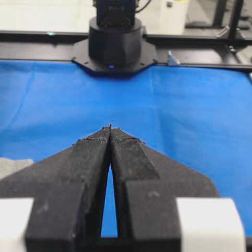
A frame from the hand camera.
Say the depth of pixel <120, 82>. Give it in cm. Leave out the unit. 70.1
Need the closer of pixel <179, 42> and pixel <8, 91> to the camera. pixel <8, 91>
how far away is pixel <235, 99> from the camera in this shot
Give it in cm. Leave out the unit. 67.1
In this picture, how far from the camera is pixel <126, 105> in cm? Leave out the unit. 63.3
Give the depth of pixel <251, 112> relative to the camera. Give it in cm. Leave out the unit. 63.8
